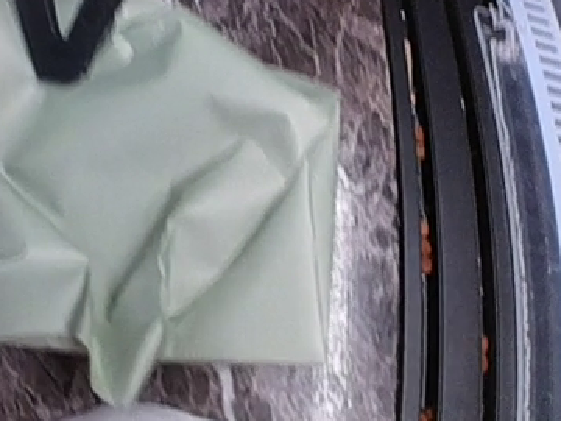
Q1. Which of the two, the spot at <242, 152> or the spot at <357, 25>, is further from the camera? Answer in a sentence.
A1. Between the spot at <242, 152> and the spot at <357, 25>, the greater distance from the camera belongs to the spot at <357, 25>.

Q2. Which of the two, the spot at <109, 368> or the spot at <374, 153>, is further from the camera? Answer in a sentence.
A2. Between the spot at <109, 368> and the spot at <374, 153>, the greater distance from the camera belongs to the spot at <374, 153>.

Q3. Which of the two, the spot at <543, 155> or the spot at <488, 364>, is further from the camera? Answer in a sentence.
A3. Between the spot at <543, 155> and the spot at <488, 364>, the greater distance from the camera belongs to the spot at <543, 155>.

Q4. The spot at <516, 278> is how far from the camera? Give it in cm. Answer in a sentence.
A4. Along the camera's viewing axis, the spot at <516, 278> is 23.3cm out.

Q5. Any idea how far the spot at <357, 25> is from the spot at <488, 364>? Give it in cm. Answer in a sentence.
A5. The Euclidean distance from the spot at <357, 25> to the spot at <488, 364> measures 17.9cm.

